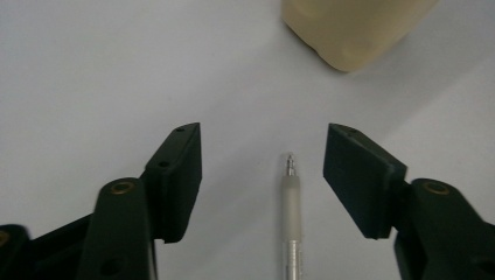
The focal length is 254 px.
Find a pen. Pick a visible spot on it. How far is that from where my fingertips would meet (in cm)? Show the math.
Where the fingertips would meet: pixel (270, 144), depth ~ 11.2 cm
Pen: pixel (291, 215), depth ~ 16.0 cm
Forward = object depth - fingertip depth = 16.0 - 11.2 = 4.8 cm
Right of the fingertips ~ 1.8 cm
Down from the fingertips ~ 4.5 cm
Straight-line distance = sqrt(forward**2 + right**2 + down**2) = sqrt(4.8**2 + 1.8**2 + 4.5**2) = 6.8 cm
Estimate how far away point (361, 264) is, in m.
0.157
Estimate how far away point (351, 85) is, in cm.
18.7
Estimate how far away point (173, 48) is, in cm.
19.7
